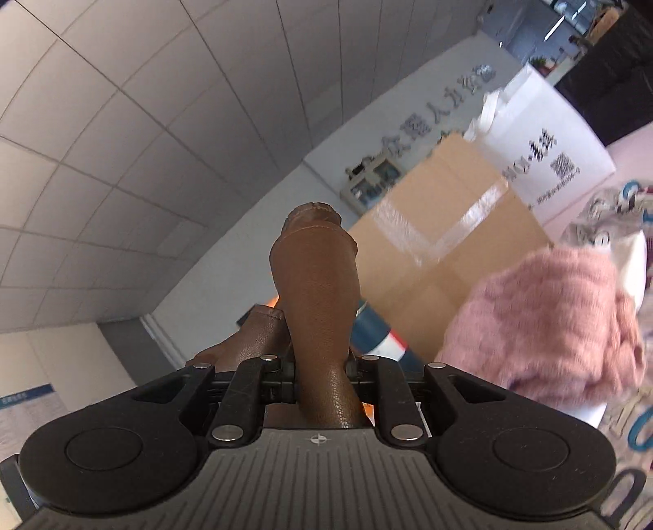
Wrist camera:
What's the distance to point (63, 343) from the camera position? The camera is 2.38 m from point (63, 343).
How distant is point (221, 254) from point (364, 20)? It's about 3.31 m.
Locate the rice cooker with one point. This image doesn't seem to have a rice cooker in it.
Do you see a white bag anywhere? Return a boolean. true
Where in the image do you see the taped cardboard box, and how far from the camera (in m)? (445, 249), 0.47 m
